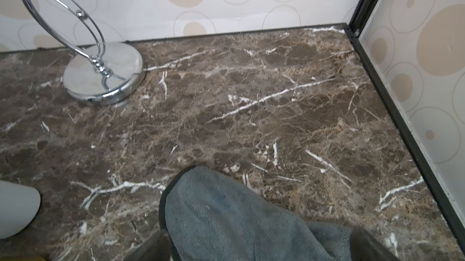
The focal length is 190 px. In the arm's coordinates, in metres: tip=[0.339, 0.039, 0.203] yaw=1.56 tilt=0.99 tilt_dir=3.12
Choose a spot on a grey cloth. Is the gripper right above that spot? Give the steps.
Grey cloth: at (252, 253)
Going straight down, the gripper lands at: (259, 245)
Gap right in the picture ≈ -0.009 m
Gap up in the picture ≈ -0.008 m
Picture right, in the arm's axes = (cos(yaw), sin(yaw)) = (cos(1.56), sin(1.56)) = (0.011, 1.000)
Picture up, in the arm's axes = (-sin(yaw), cos(yaw)) = (-1.000, 0.011)
Move = gap right × picture right + gap up × picture up = -0.009 × (0.011, 1.000) + (-0.008) × (-1.000, 0.011) = (0.008, -0.009) m
New position = tip + move = (0.339, 0.039) + (0.008, -0.009) = (0.347, 0.030) m
Distance to move = √(0.008² + (-0.009)²) = 0.012 m
Lined up (within 0.02 m)? 0.012 < 0.02, so yes
